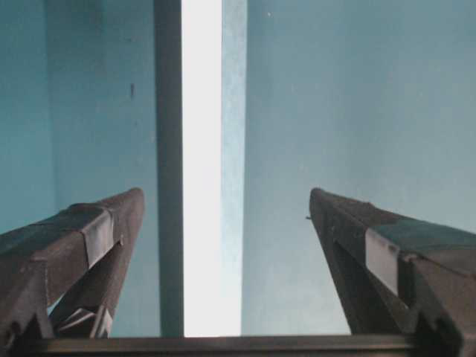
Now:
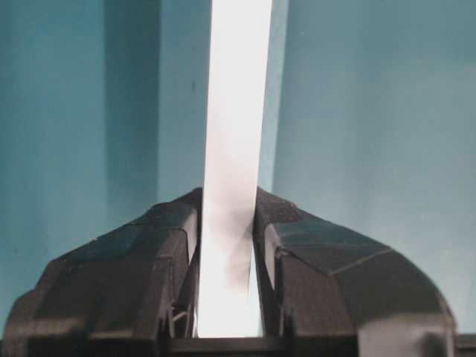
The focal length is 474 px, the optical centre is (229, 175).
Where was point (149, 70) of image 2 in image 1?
[65, 57]
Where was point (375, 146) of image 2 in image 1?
[376, 142]
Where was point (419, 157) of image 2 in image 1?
[435, 154]
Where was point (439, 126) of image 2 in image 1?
[458, 111]
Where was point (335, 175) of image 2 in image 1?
[326, 185]
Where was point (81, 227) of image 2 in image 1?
out of view
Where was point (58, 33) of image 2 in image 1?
out of view
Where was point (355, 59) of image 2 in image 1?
[341, 27]
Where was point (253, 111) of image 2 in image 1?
moved
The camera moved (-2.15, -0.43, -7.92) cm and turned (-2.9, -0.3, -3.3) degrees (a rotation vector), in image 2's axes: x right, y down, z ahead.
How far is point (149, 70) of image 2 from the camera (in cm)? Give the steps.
Same point in image 1: (65, 57)
Lens distortion: small
Without the rotation = (65, 57) rotated by (2.9, 0.3, 3.3) degrees = (73, 22)
Parallax in x = 73 − 149 = -76 px
Pixels from centre = 73 − 229 = -156 px
Depth = (focal length × move right − pixels from centre × move ahead) ÷ parallax = (474 × (-2.15) − (-156) × (-7.92)) ÷ (-76) = (-1019.1 − 1235.52) ÷ (-76) = -2254.62 ÷ (-76) = 29.7 cm
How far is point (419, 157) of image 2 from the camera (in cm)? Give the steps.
Same point in image 1: (435, 154)
Lens distortion: small
Without the rotation = (435, 154) rotated by (2.9, 0.3, 3.3) degrees = (440, 142)
Parallax in x = 440 − 419 = 21 px
Pixels from centre = 440 − 229 = 211 px
Depth = (focal length × move right − pixels from centre × move ahead) ÷ parallax = (474 × (-2.15) − 211 × (-7.92)) ÷ 21 = (-1019.1 − (-1671.12)) ÷ 21 = 652.02 ÷ 21 = 31.0 cm
